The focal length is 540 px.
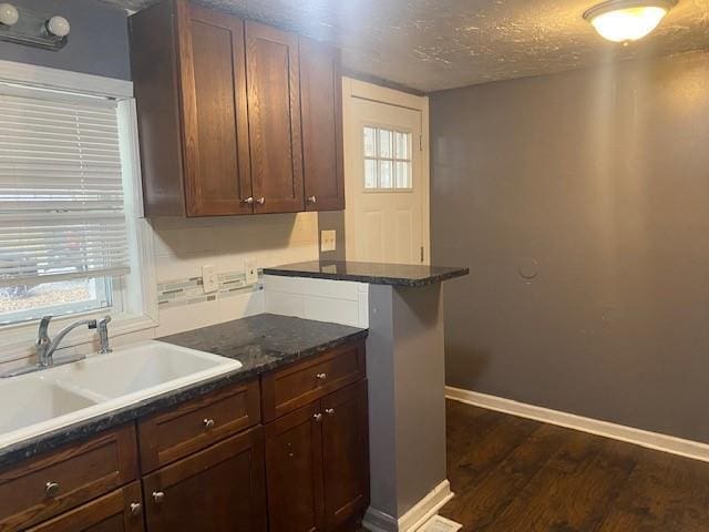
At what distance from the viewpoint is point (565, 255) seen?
10.4 feet

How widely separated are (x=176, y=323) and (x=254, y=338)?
355 millimetres

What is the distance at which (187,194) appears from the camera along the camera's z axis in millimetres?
1928

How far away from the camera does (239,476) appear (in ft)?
5.78

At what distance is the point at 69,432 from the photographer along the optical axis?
131cm

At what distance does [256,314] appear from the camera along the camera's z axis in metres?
2.55

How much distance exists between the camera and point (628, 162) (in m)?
2.91

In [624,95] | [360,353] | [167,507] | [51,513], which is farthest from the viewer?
[624,95]

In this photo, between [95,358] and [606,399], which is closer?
[95,358]

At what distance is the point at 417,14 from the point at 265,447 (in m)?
1.72

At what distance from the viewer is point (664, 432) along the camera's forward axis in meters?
2.95

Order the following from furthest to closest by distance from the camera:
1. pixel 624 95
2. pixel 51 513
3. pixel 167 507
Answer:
pixel 624 95 > pixel 167 507 > pixel 51 513

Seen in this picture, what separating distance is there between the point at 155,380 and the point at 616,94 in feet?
8.88

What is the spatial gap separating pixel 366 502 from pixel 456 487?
1.84 feet

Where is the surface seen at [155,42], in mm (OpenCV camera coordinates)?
(-711, -798, 1923)

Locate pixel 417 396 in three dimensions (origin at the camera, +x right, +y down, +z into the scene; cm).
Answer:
(27, 56, 232)

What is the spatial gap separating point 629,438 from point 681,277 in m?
0.96

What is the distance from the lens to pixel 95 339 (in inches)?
76.8

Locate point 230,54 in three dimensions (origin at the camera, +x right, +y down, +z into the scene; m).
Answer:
(-0.47, -0.80, 2.03)

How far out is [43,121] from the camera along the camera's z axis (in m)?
1.83

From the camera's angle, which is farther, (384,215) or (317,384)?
(384,215)

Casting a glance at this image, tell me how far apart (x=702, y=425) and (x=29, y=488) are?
3.05 meters

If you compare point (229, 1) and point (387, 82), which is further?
point (387, 82)
